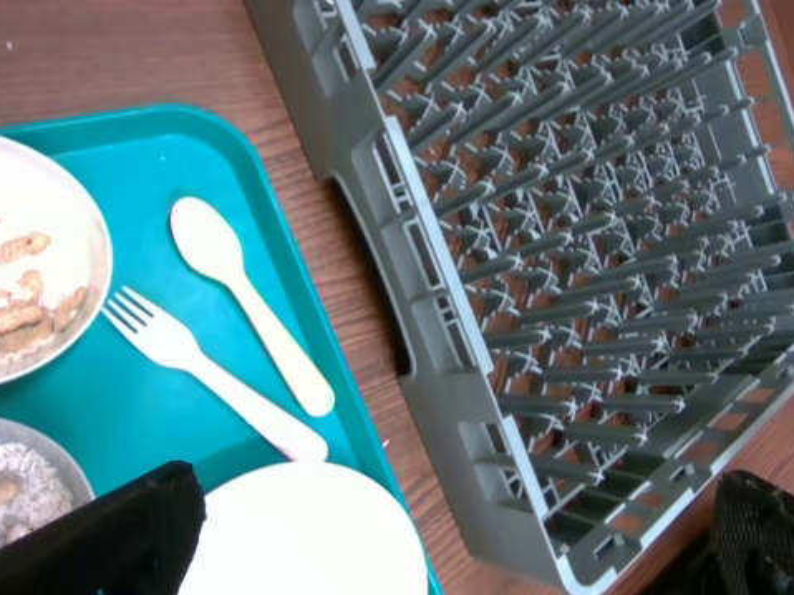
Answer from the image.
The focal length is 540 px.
* **the white fork at [199, 373] side relative to gripper (left/right):** left
* **the plate at [300, 531] sideways distance from gripper (centimetres; positive means right):** -10.0
* **fingertip advance needed to reach the yellow spoon at [277, 337] (centimetres):** 22.8
